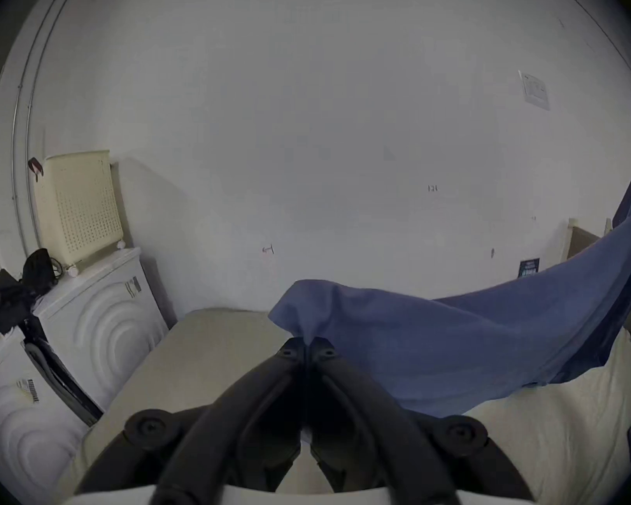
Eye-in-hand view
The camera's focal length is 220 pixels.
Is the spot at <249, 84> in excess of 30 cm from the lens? Yes
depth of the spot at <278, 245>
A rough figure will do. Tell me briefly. The camera is separated from the spot at <278, 245> by 84 cm.
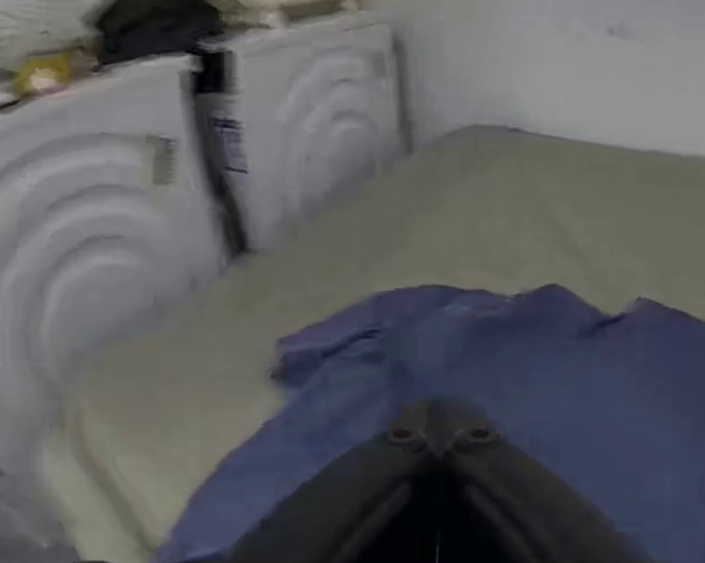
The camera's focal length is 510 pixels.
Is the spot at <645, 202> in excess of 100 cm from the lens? No
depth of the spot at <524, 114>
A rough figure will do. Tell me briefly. The camera is separated from the spot at <524, 114> by 123 cm.
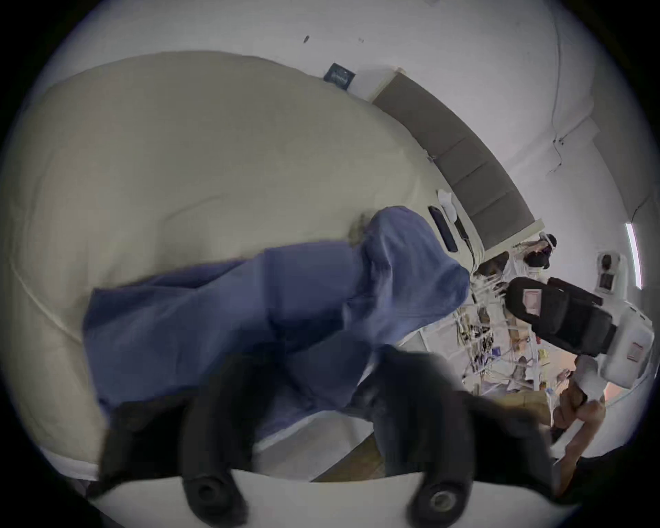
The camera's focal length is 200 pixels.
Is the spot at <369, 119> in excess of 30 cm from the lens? Yes
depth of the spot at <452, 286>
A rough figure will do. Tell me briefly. The camera is separated from the spot at <452, 286> by 22 cm.
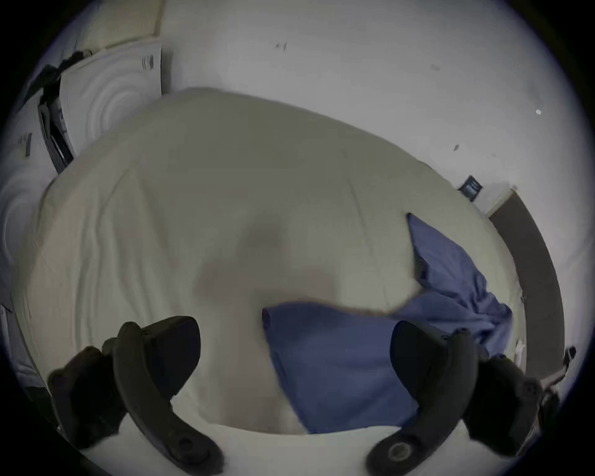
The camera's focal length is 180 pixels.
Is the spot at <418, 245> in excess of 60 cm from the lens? No
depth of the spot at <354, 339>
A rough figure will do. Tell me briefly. The camera is separated from the spot at <354, 339> by 15 cm.
